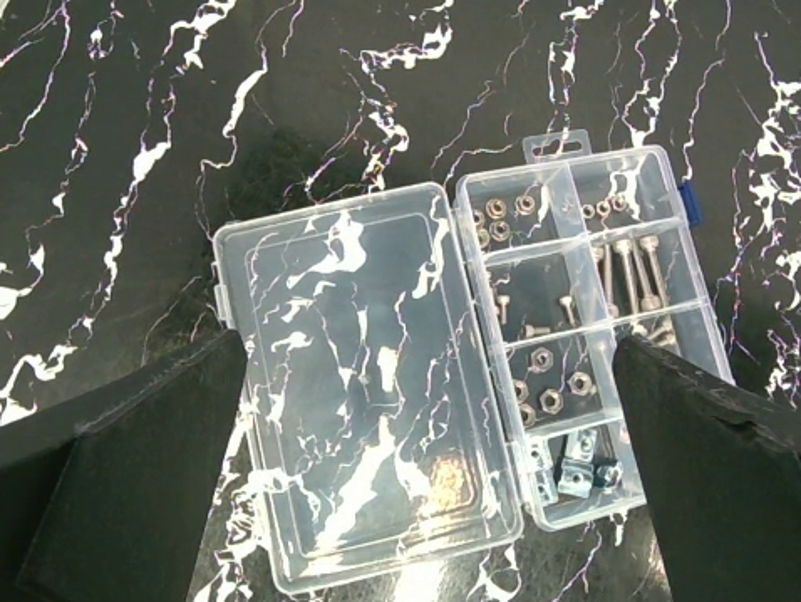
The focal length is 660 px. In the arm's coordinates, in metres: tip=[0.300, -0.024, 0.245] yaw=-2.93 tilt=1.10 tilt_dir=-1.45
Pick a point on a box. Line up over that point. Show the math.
Box: pixel (396, 458)
Where the gripper would land: (360, 396)
Gap right in the picture ≈ 0.021 m
Gap up in the picture ≈ -0.035 m
Picture right, in the arm's axes = (cos(yaw), sin(yaw)) = (cos(-2.93), sin(-2.93)) = (-0.978, -0.210)
Picture up, in the arm's axes = (-sin(yaw), cos(yaw)) = (0.210, -0.978)
Move = gap right × picture right + gap up × picture up = 0.021 × (-0.978, -0.210) + (-0.035) × (0.210, -0.978) = (-0.028, 0.030) m
Goal = tip + move = (0.300, -0.024) + (-0.028, 0.030) = (0.272, 0.006) m
Distance to move = √((-0.028)² + 0.030²) = 0.041 m
Lined up to begin with (within 0.02 m)? 0.041 ≥ 0.02, so no
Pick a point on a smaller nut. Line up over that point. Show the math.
Smaller nut: pixel (548, 399)
Where the gripper would land: (360, 396)
Gap right in the picture ≈ 0.112 m
Gap up in the picture ≈ -0.001 m
Picture right, in the arm's axes = (cos(yaw), sin(yaw)) = (cos(-2.93), sin(-2.93)) = (-0.978, -0.210)
Picture up, in the arm's axes = (-sin(yaw), cos(yaw)) = (0.210, -0.978)
Move = gap right × picture right + gap up × picture up = 0.112 × (-0.978, -0.210) + (-0.001) × (0.210, -0.978) = (-0.110, -0.023) m
Goal = tip + move = (0.300, -0.024) + (-0.110, -0.023) = (0.190, -0.047) m
Distance to move = √((-0.110)² + (-0.023)²) = 0.112 m
Lined up to begin with (within 0.02 m)? 0.112 ≥ 0.02, so no
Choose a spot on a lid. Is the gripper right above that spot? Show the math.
Lid: pixel (344, 294)
Where the gripper would land: (360, 396)
Gap right in the picture ≈ -0.012 m
Gap up in the picture ≈ 0.058 m
Picture right, in the arm's axes = (cos(yaw), sin(yaw)) = (cos(-2.93), sin(-2.93)) = (-0.978, -0.210)
Picture up, in the arm's axes = (-sin(yaw), cos(yaw)) = (0.210, -0.978)
Move = gap right × picture right + gap up × picture up = -0.012 × (-0.978, -0.210) + 0.058 × (0.210, -0.978) = (0.024, -0.054) m
Goal = tip + move = (0.300, -0.024) + (0.024, -0.054) = (0.324, -0.078) m
Distance to move = √(0.024² + (-0.054)²) = 0.059 m
Lined up (within 0.02 m)? 0.059 ≥ 0.02, so no
